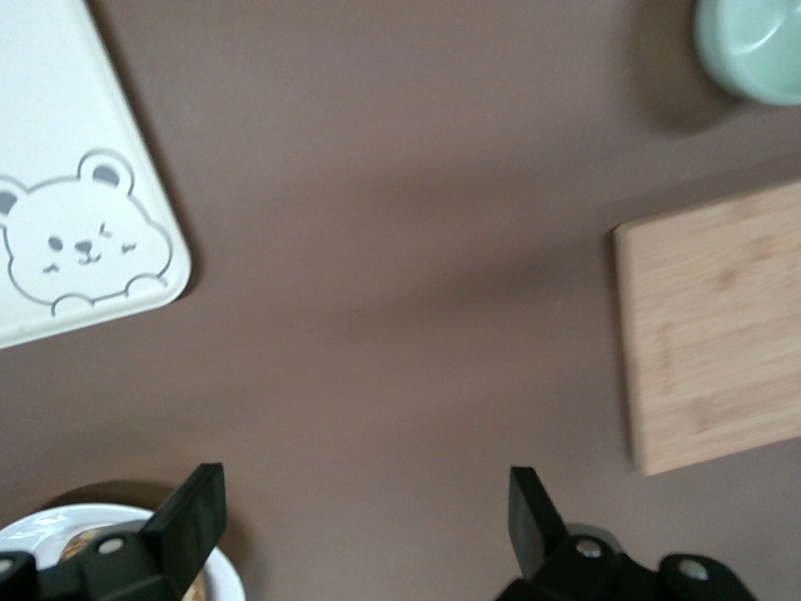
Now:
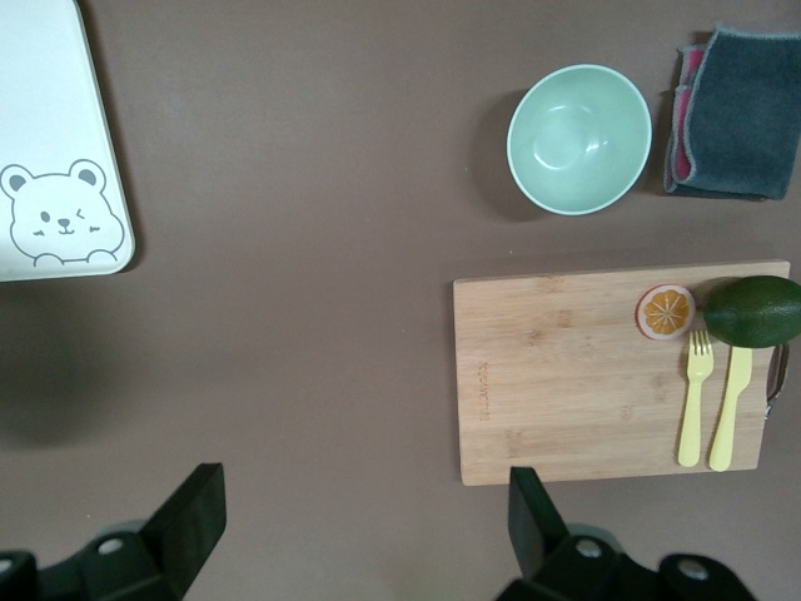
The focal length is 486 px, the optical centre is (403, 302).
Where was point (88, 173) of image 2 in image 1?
[105, 170]
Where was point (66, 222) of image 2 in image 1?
[87, 245]
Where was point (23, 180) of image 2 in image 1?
[13, 198]
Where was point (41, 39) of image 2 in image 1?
out of view
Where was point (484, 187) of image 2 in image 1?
[649, 94]
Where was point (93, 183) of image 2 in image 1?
[115, 183]
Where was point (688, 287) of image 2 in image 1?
out of view
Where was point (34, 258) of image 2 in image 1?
[51, 305]
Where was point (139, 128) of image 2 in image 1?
[169, 91]
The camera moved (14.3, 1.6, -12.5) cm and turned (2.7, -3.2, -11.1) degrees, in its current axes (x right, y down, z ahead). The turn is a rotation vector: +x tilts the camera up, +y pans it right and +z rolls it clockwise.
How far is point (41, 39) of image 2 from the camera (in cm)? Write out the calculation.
Match in image 1: out of view, so can't triangulate
Depth ~ 43.7 cm
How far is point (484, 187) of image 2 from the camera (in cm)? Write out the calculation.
Match in image 1: (649, 94)
Lens distortion: small
Corrected for the turn = (649, 94) rotated by (-2.7, 3.2, 11.1) degrees = (714, 168)
Disparity in x = 714 - 484 = 230 px
Pixels from centre = 714 - 403 = 311 px
Depth = (focal length * move right - pixels from centre * move ahead) / disparity = (486 * 14.3 - 311 * (-12.5)) / 230 = (6949.8 - (-3887.5)) / 230 = 10837.3 / 230 = 47.1 cm
